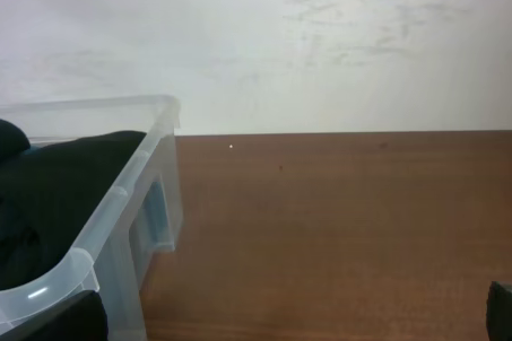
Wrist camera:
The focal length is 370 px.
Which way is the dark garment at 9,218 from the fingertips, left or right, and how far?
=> 5.8 inches left, roughly.
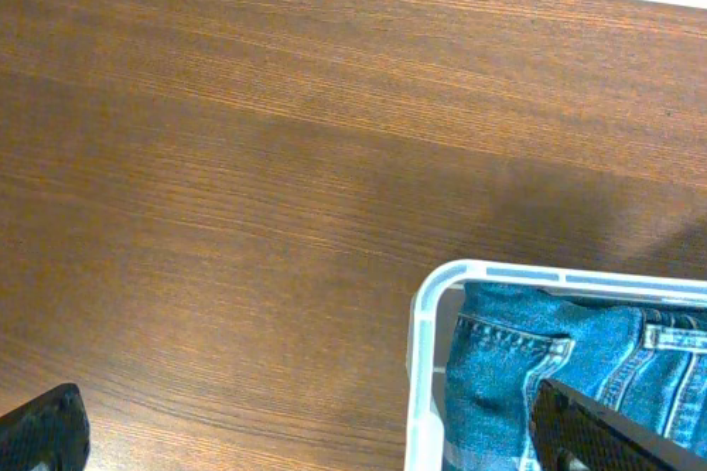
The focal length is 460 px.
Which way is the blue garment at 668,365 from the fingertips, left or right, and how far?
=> 8.1 inches right, roughly.
